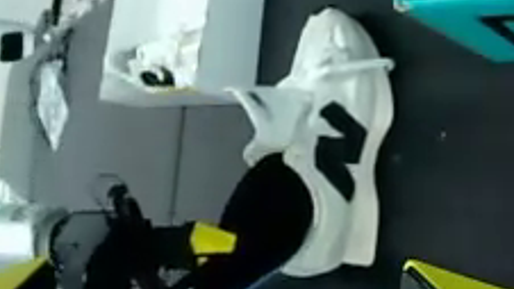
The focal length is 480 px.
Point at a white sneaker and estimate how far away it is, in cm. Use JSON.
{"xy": [330, 110], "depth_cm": 46.5}
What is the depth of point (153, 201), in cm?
91.0
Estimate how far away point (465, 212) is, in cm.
39.8
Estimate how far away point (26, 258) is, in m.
0.451
